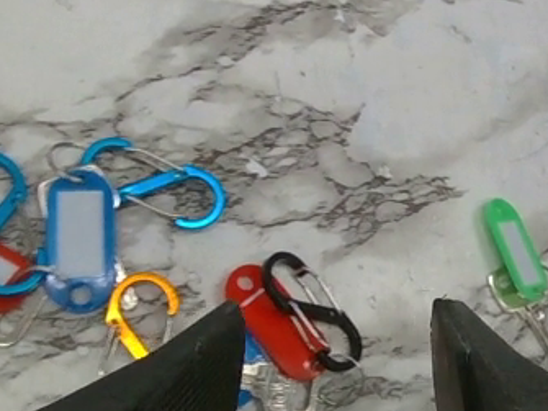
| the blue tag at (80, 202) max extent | 5 centimetres. |
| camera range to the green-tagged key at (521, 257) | 28 centimetres. |
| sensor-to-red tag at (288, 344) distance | 23 centimetres. |
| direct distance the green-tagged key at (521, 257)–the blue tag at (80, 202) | 18 centimetres. |
